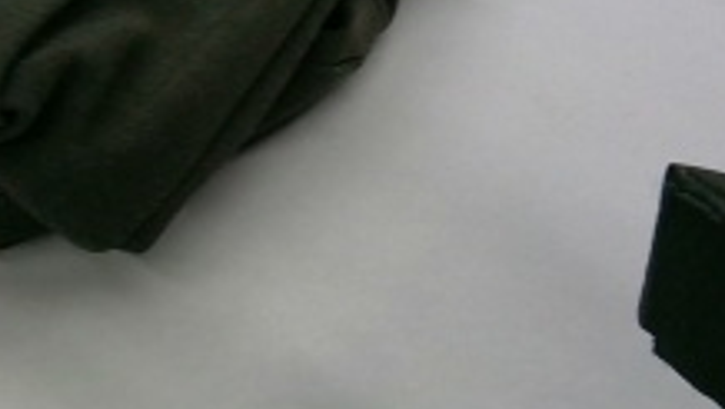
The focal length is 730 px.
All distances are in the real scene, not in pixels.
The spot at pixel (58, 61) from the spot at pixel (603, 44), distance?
6.6 inches
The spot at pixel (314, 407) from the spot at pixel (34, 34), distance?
3.7 inches
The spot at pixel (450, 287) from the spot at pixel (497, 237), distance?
0.8 inches
